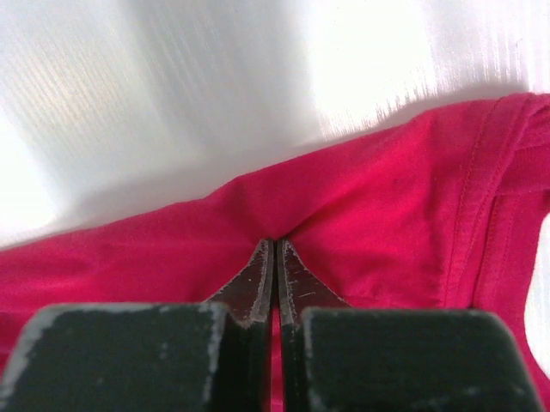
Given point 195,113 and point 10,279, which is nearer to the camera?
point 195,113

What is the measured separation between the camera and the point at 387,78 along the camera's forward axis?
12.5cm

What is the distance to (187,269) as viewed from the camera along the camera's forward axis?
16.1 cm

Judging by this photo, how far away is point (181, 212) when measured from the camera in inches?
5.81

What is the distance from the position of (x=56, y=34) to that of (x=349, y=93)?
4.53 inches

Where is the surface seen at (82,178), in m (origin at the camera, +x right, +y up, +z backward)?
(-0.090, 0.014, -0.153)

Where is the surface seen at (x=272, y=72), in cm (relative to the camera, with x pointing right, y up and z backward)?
(-0.2, 5.1, -12.7)

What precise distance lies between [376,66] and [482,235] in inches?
3.22

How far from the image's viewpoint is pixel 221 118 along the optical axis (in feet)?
0.445

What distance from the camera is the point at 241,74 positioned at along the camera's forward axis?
0.128 meters

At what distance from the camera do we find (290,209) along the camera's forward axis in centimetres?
14.0

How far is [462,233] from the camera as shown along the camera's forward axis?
133 mm

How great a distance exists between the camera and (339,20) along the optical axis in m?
0.118

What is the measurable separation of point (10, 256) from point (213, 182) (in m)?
0.115

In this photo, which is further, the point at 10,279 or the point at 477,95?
the point at 10,279

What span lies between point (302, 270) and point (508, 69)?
0.341 ft

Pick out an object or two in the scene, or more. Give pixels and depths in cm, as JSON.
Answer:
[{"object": "red cloth", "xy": [369, 215], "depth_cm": 13.8}]
